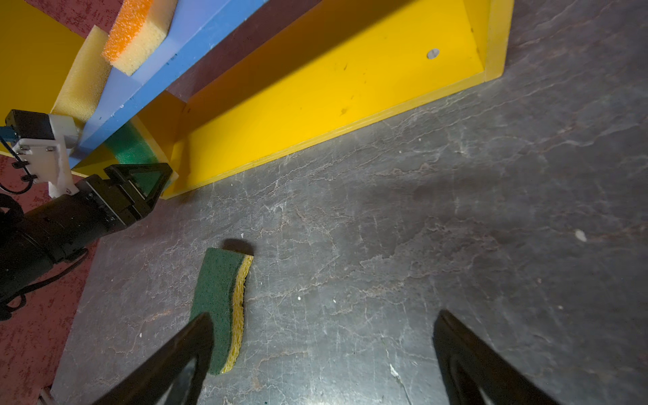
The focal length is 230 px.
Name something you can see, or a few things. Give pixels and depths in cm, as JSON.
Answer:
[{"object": "dark green sponge", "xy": [217, 298], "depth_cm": 24.7}, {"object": "shelf", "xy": [316, 105], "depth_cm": 26.0}, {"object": "bright green sponge", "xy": [129, 149], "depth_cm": 33.4}]

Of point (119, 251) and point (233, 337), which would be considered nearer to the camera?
point (233, 337)

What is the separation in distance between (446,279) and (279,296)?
0.505ft

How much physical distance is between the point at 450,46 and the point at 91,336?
2.343 feet

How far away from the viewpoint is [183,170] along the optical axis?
397 millimetres

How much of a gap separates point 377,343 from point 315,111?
0.218 metres

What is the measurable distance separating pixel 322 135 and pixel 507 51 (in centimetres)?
16.5

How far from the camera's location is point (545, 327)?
128mm

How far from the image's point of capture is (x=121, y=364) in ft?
1.166

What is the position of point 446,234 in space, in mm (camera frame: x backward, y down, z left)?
(-167, 25, -93)

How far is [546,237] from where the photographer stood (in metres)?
0.138

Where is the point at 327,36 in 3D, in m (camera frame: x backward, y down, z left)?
(-0.279, -0.185, -0.009)

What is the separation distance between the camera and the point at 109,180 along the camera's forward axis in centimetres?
27.0

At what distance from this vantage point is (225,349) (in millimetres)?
227

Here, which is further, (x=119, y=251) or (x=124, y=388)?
(x=119, y=251)

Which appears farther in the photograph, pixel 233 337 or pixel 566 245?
pixel 233 337

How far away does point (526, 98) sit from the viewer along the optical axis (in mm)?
163

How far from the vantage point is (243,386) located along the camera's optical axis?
225mm
